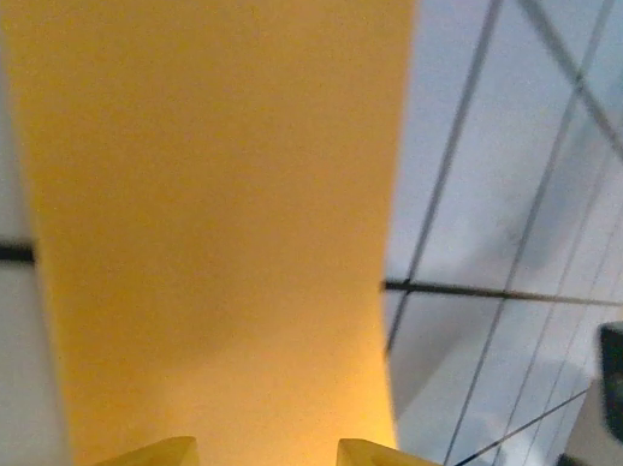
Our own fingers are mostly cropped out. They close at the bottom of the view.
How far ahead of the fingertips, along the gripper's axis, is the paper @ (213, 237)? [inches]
Something like 0.9 in.

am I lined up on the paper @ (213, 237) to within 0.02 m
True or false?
False.

